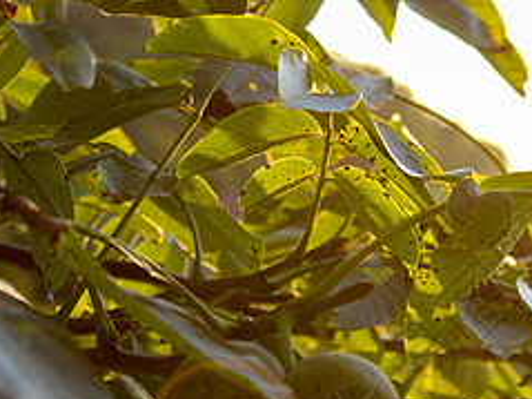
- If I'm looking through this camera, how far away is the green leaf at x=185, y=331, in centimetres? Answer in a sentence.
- As far as I can tell, the green leaf at x=185, y=331 is 49 centimeters from the camera.
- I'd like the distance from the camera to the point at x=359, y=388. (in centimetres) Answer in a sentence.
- Along the camera's viewing axis, the point at x=359, y=388 is 57 centimeters out.
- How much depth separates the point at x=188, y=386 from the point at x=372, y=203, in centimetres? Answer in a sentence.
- The point at x=372, y=203 is more remote from the camera than the point at x=188, y=386 by 11 centimeters.
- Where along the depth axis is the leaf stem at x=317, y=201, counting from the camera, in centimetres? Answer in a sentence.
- From the viewpoint of this photo, the leaf stem at x=317, y=201 is 66 centimeters away.
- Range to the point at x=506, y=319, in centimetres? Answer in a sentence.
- Looking through the camera, the point at x=506, y=319 is about 68 centimeters away.
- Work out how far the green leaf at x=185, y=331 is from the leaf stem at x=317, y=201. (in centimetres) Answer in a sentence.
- The distance from the green leaf at x=185, y=331 to the leaf stem at x=317, y=201 is 18 centimeters.
